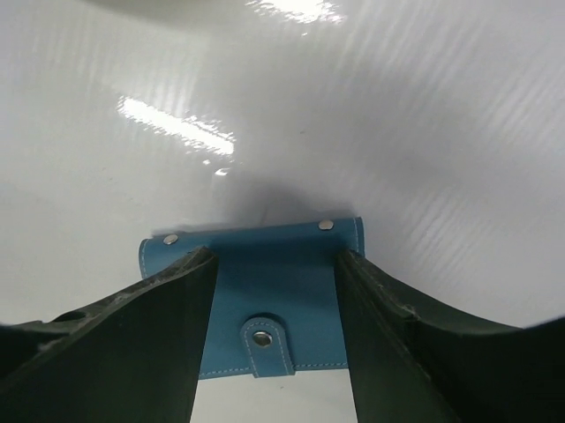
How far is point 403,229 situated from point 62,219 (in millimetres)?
171

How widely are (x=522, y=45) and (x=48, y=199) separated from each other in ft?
0.721

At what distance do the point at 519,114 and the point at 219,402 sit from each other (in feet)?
0.774

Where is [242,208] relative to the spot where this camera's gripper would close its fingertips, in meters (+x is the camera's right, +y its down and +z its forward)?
(-0.017, -0.020, 0.016)

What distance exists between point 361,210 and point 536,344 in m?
0.128

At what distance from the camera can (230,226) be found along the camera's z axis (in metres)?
0.170

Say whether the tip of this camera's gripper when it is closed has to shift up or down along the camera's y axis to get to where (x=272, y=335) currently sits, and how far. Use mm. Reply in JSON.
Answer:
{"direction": "down", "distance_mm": 42}

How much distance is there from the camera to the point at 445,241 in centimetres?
17.0

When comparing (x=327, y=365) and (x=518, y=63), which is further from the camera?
(x=327, y=365)

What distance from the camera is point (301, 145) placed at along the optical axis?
15.2 centimetres

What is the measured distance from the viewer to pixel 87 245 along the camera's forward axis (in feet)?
0.581

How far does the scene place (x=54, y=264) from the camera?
0.601 feet

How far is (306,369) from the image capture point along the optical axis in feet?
0.594

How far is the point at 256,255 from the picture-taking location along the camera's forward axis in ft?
0.501

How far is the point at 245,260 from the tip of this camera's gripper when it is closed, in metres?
0.015

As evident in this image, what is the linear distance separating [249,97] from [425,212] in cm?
9.7

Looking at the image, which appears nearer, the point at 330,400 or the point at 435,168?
the point at 435,168

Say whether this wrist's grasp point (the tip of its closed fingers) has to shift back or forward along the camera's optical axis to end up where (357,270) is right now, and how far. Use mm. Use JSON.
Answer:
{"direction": "back", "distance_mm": 40}

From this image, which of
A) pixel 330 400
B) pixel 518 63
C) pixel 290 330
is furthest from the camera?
pixel 330 400

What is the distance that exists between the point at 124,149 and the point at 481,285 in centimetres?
19.1

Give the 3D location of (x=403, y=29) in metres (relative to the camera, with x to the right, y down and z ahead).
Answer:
(0.046, -0.071, 0.131)

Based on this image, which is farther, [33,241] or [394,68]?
[33,241]

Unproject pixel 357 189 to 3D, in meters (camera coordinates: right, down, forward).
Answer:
(0.034, -0.011, 0.160)

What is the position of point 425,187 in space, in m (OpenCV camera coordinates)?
(0.065, -0.011, 0.158)

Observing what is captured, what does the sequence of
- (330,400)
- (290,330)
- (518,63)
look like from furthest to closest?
(330,400), (290,330), (518,63)

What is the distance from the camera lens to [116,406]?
6.6 centimetres

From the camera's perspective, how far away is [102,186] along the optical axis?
163 millimetres
